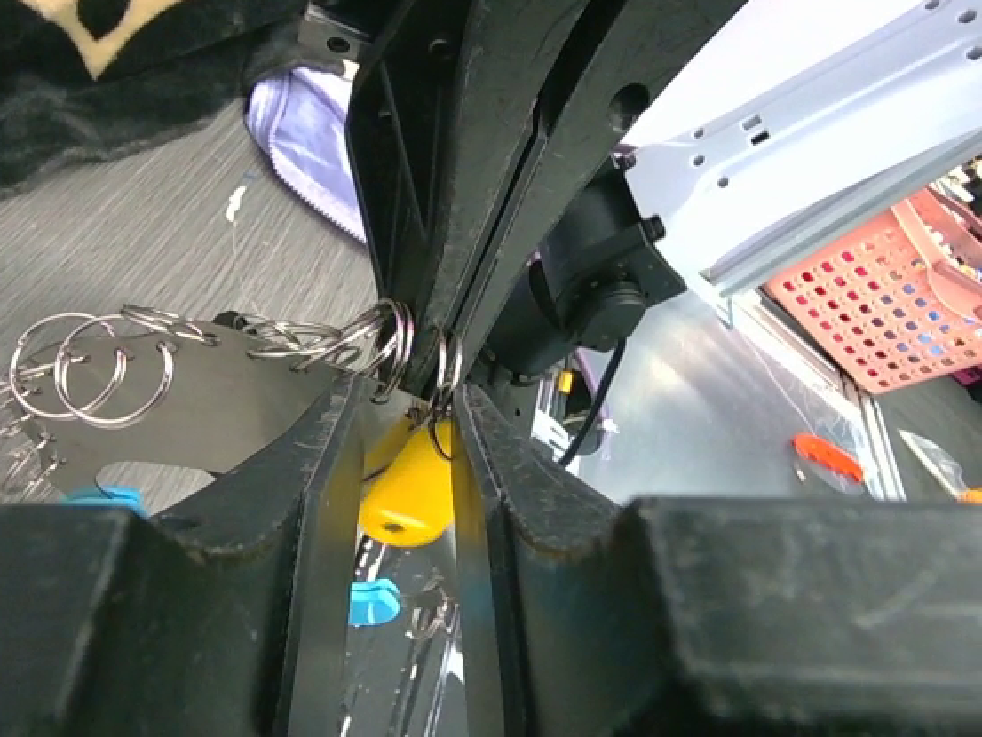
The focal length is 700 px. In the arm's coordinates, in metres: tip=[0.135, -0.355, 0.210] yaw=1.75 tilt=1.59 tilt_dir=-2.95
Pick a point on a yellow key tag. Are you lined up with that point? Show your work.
Yellow key tag: at (407, 507)
Going straight down, the gripper lands at: (141, 623)
Error right in the image ~ 0.016 m
Error up in the image ~ -0.012 m, after correcting for the viewing angle (in raw pixels, the point is above the landing spot)
Image right, in the arm's axes = (cos(yaw), sin(yaw)) = (cos(1.75), sin(1.75)) = (-0.178, 0.984)
Image up, in the arm's axes = (-sin(yaw), cos(yaw)) = (-0.984, -0.178)
Move = error right * image right + error up * image up = 0.016 * (-0.178, 0.984) + (-0.012) * (-0.984, -0.178) = (0.009, 0.018) m
Target = tip + move = (0.135, -0.355) + (0.009, 0.018) = (0.144, -0.337) m
Length of the move = sqrt(0.009**2 + 0.018**2) = 0.02012 m
Lined up (within 0.02 m)? 0.02012 >= 0.02, so no
